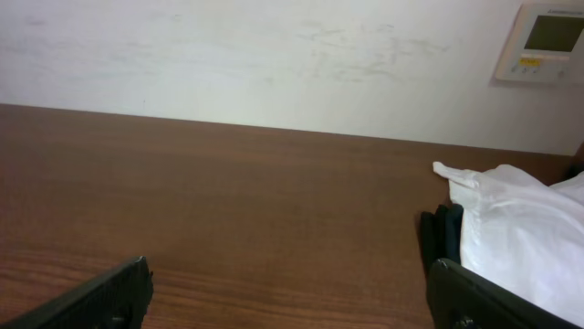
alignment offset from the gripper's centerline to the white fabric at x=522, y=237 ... 25.9 centimeters right and 14.0 centimeters down.
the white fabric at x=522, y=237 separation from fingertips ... 35.3 centimeters.
